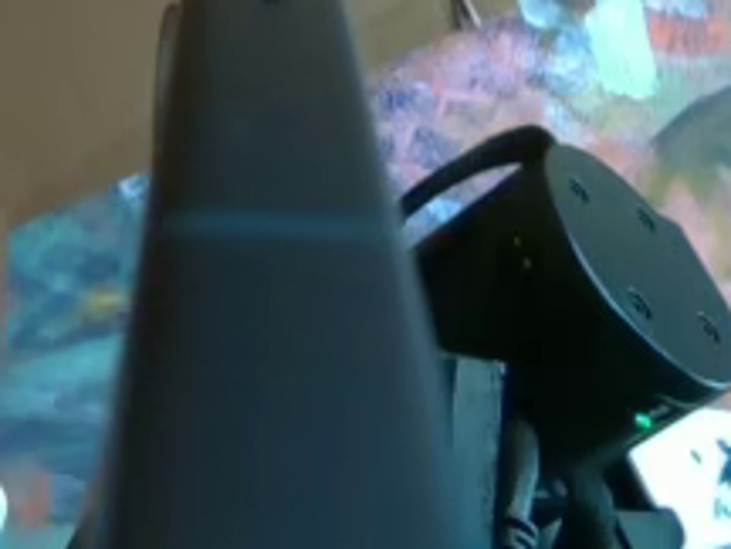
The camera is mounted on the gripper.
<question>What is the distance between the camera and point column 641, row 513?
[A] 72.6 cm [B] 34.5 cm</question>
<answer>[B] 34.5 cm</answer>
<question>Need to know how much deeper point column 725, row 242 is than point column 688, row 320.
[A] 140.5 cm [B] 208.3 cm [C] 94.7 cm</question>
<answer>[C] 94.7 cm</answer>
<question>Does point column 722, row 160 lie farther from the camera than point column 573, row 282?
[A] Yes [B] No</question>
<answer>[A] Yes</answer>
